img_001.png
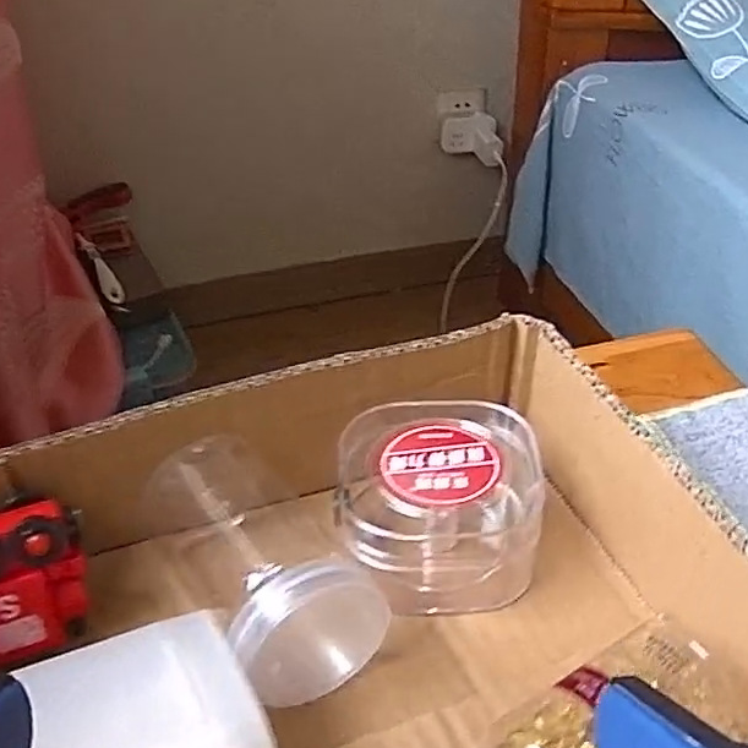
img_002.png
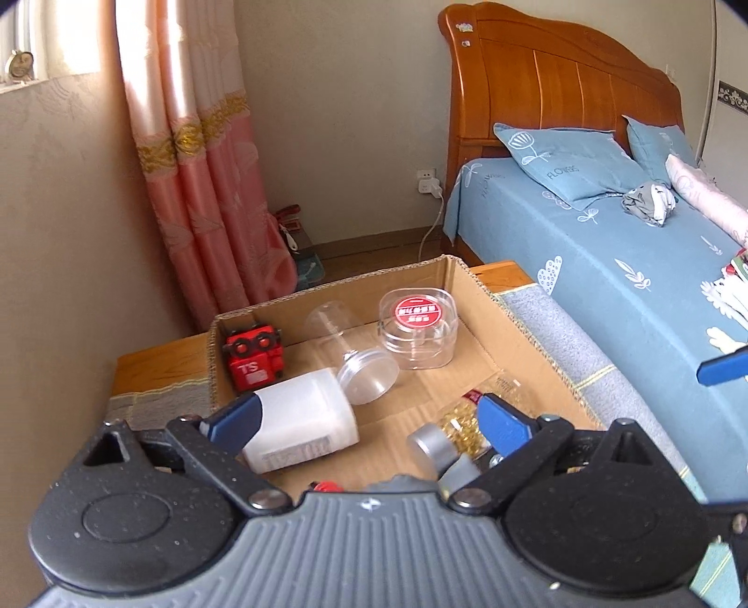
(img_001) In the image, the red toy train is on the left.
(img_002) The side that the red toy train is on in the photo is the left.
